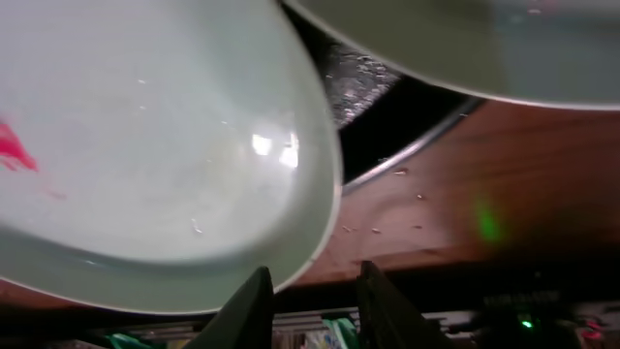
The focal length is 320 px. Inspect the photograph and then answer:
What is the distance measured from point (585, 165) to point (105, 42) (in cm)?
19.2

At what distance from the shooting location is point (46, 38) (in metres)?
0.095

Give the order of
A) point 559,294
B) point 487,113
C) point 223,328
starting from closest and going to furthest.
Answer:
point 223,328 → point 487,113 → point 559,294

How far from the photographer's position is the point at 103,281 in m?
0.161

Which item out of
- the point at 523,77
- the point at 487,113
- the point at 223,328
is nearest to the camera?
the point at 223,328

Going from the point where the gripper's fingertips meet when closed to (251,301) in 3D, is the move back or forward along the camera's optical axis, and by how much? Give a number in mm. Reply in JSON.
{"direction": "back", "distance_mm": 23}

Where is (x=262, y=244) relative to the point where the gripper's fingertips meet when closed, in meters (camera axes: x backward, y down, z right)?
(-0.049, -0.002, -0.020)

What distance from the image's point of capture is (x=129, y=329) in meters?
0.311

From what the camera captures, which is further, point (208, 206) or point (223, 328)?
point (208, 206)

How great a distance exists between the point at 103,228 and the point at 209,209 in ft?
0.186

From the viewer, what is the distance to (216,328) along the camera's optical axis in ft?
0.204

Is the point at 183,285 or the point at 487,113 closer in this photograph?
the point at 487,113

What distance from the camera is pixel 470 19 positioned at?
0.285 ft

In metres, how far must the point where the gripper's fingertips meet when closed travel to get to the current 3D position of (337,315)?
0.162

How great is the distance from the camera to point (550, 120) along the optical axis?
12.0cm

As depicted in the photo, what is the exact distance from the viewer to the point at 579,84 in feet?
0.272

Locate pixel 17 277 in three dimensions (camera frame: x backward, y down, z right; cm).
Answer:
(-15.0, 5.0, -13.9)

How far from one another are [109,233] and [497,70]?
173mm

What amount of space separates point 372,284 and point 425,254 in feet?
0.453

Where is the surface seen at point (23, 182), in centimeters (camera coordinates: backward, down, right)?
(-13.4, 0.4, -12.3)

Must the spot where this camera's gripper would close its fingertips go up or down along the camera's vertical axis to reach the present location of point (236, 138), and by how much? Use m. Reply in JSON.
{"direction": "up", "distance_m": 0.048}

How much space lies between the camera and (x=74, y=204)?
0.468 feet

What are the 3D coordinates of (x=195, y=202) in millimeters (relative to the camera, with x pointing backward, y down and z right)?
(-141, 13, -50)

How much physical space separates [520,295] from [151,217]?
231 mm

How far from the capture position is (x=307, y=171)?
4.56 inches

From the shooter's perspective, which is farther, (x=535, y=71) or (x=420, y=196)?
(x=420, y=196)

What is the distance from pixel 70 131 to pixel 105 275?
0.083m
